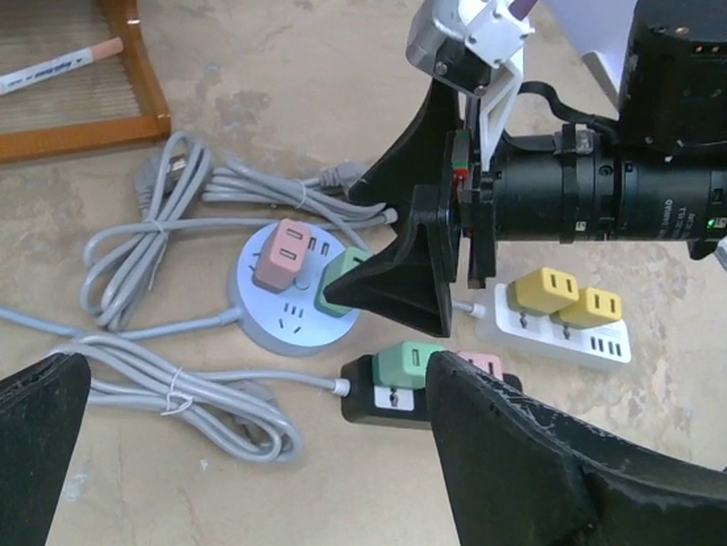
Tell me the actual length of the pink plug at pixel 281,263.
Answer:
5.4cm.
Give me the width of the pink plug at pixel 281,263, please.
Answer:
3.1cm.
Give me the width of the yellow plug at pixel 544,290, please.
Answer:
5.3cm.
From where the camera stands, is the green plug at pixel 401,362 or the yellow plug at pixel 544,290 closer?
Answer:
The green plug.
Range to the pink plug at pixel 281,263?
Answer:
40.4cm.
